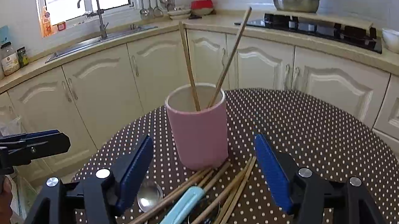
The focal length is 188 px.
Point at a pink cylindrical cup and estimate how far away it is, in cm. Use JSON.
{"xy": [198, 132], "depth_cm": 23.4}
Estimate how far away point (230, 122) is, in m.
0.378
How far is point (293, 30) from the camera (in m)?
0.734
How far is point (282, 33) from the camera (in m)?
0.718
